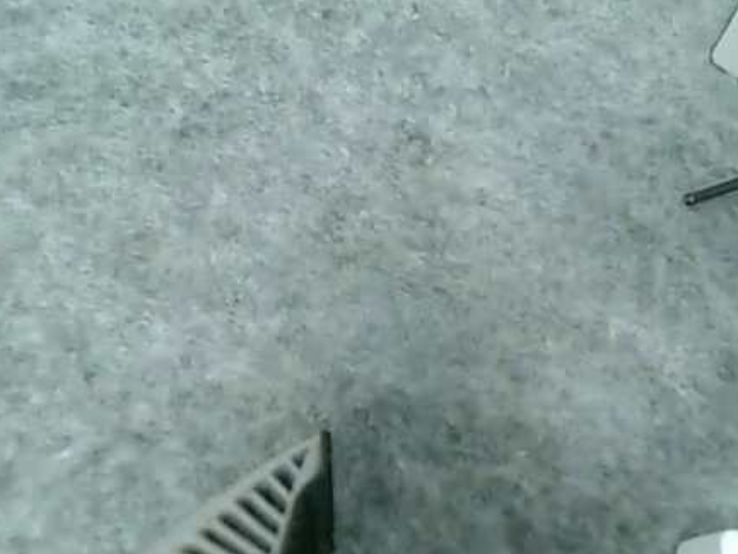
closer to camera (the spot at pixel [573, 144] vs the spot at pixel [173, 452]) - The spot at pixel [173, 452].
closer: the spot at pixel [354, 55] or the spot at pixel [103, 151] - The spot at pixel [103, 151].
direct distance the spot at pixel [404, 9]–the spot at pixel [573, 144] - 6.6 cm.
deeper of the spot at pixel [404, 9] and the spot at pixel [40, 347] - The spot at pixel [404, 9].
